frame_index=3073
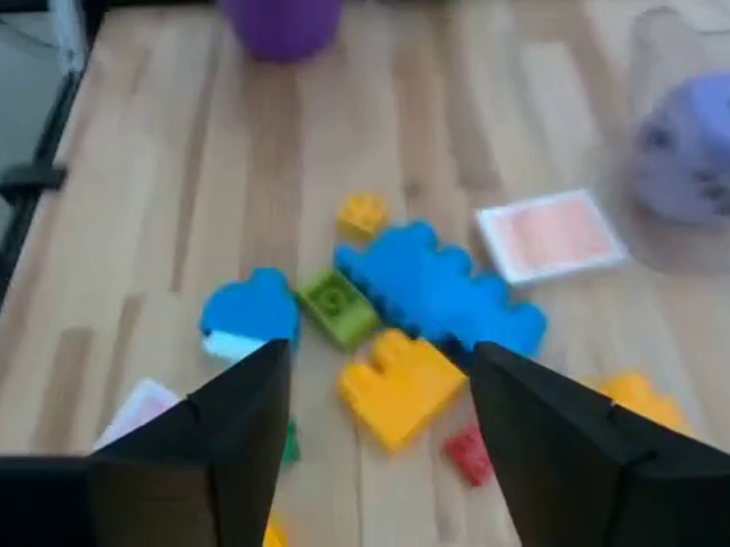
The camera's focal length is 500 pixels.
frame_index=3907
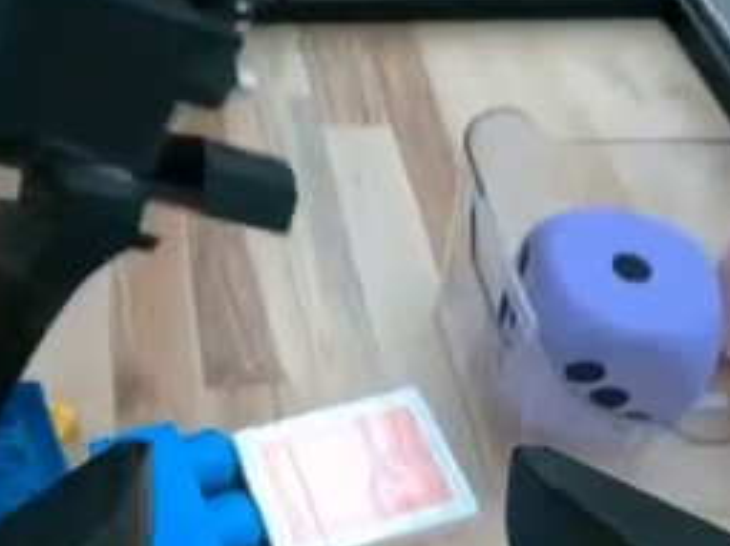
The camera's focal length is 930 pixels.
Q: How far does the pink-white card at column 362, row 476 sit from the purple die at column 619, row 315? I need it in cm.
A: 12.6 centimetres.
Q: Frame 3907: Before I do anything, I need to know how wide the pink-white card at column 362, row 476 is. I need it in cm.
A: 8.7 centimetres.
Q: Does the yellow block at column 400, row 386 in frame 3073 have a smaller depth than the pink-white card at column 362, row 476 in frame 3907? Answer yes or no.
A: Yes.
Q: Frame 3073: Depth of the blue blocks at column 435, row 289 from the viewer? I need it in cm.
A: 33.5 centimetres.
